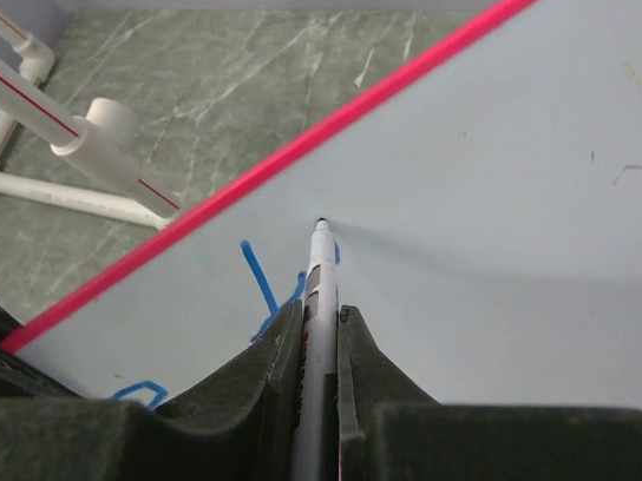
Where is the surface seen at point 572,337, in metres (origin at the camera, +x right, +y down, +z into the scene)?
(0.120, 0.046, 0.237)

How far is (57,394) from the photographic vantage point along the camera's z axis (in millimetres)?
203

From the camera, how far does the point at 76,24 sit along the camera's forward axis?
767mm

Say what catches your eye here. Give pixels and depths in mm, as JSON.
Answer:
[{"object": "marker", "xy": [318, 261], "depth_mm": 164}]

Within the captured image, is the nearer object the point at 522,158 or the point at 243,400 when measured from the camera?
the point at 243,400

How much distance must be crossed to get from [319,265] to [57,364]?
0.120 m

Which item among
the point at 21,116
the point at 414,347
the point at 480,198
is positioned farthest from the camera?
the point at 21,116

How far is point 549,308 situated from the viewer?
0.228 m

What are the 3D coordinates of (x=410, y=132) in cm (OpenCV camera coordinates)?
(3.2, -3.9, 18.5)

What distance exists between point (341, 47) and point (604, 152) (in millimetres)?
408

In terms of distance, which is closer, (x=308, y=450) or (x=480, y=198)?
(x=308, y=450)

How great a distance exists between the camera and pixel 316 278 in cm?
15.3

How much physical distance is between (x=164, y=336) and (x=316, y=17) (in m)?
0.483

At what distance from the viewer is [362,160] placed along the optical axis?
0.188 meters

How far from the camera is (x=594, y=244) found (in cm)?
21.6

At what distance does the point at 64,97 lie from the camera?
0.709m

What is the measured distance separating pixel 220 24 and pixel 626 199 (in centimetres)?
56.4

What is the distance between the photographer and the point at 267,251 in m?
0.198
